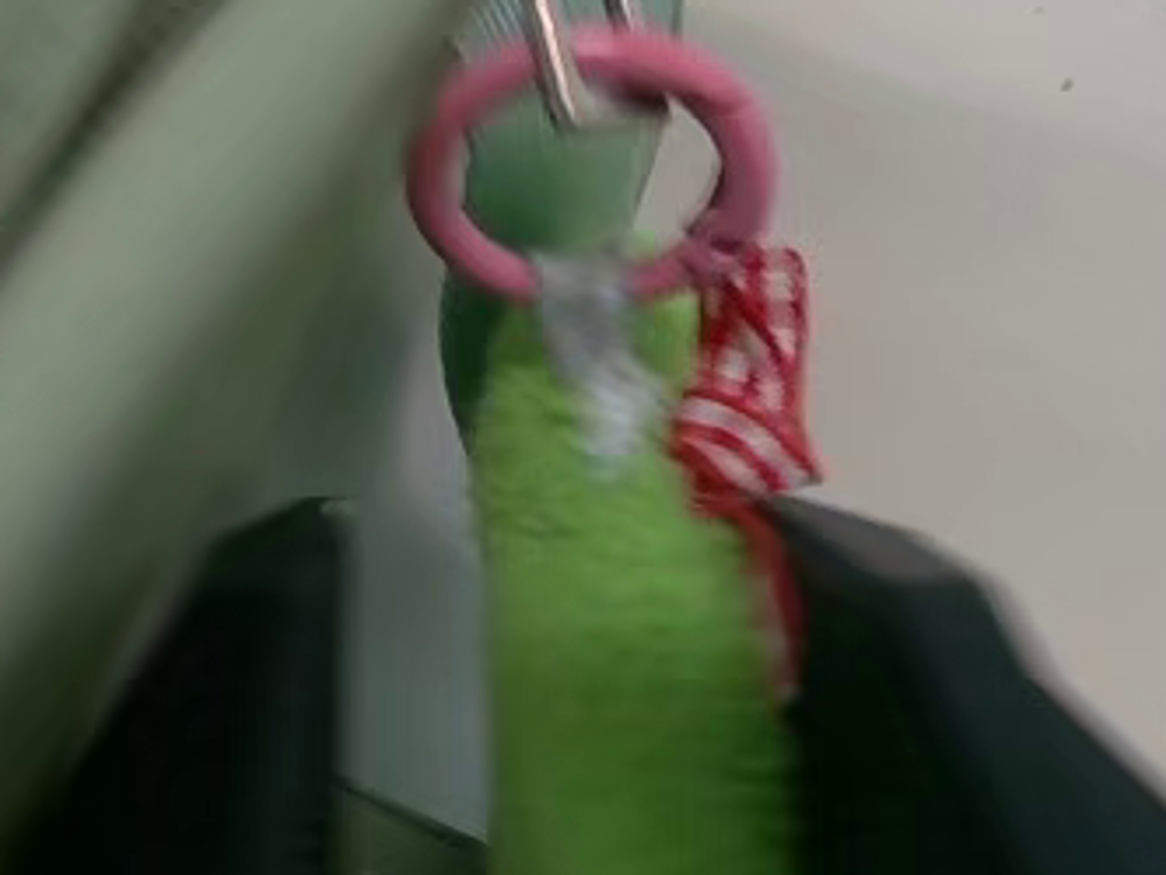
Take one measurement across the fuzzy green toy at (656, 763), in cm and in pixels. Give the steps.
Actual size: about 1.8 cm
Opposite edges: (497, 765), (791, 763)
Apparent size = sqrt((791 - 497)^2 + (765 - 763)^2) = 294 px
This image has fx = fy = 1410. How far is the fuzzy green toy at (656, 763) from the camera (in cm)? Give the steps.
Depth = focal length * actual size / apparent size = 1410 * 1.8 / 294 = 8.6 cm
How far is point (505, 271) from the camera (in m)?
0.09
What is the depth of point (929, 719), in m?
0.07
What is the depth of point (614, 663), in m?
0.09
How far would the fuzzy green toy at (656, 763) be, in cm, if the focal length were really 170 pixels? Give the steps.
Depth = focal length * actual size / apparent size = 170 * 1.8 / 294 = 1.0 cm
